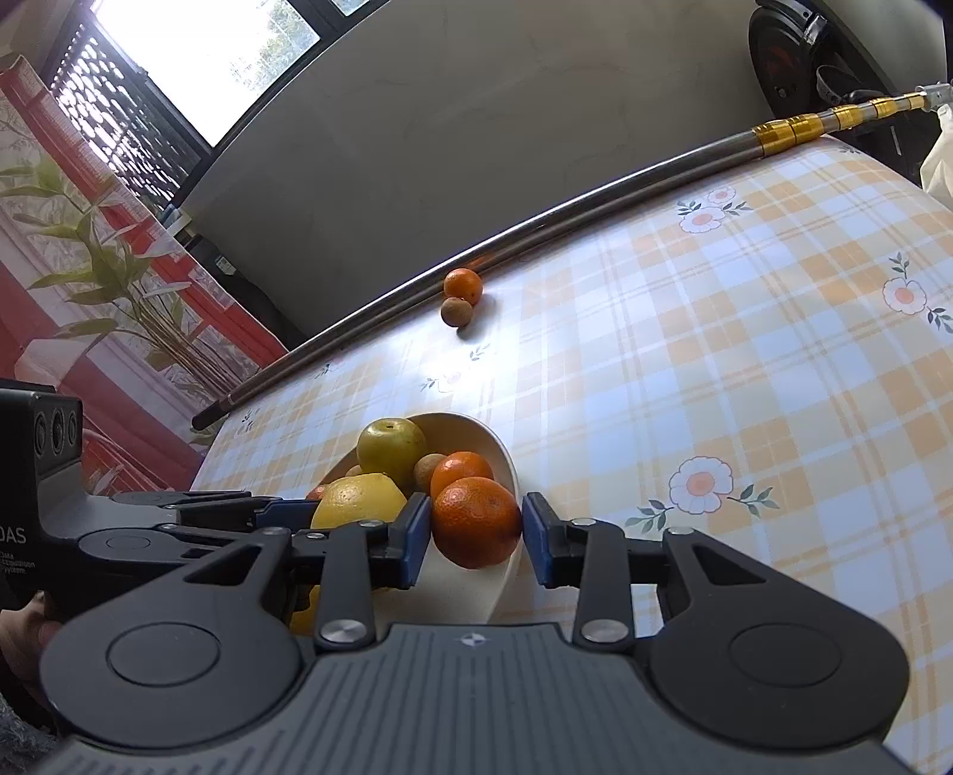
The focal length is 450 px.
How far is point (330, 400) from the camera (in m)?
0.465
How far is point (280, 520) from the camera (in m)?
0.213
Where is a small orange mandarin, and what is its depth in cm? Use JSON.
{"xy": [475, 522], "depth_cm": 12.4}
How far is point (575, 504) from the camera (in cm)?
21.6
